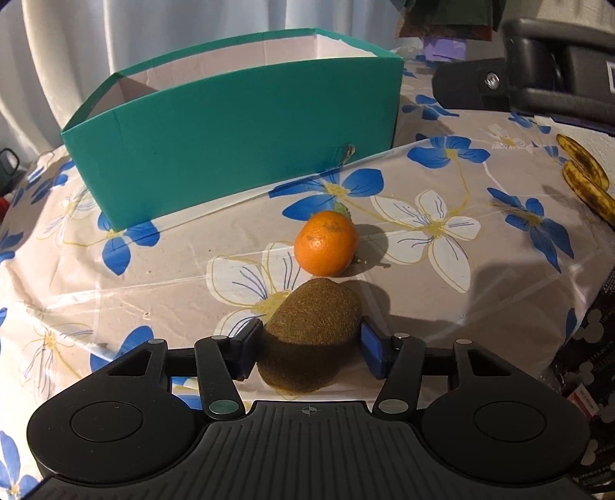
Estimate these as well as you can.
Q: Distance of the point at (333, 277) from the lens in cm? Just the number.
A: 17.9
Q: I'm wondering how far the point at (317, 149) is from the point at (98, 186). Report lengths in cm. Just the number.
A: 19.0
Q: For my depth test, please say which of the point at (356, 324) and the point at (234, 56) is the farther object.
A: point at (234, 56)
Q: Depth ordering question: the point at (98, 186) in front of the point at (317, 149) relative to the camera? True or false?
A: true
Q: Find the distance between the point at (234, 56) and the point at (442, 337). Report lengths in cm. Just the number.
A: 39.4
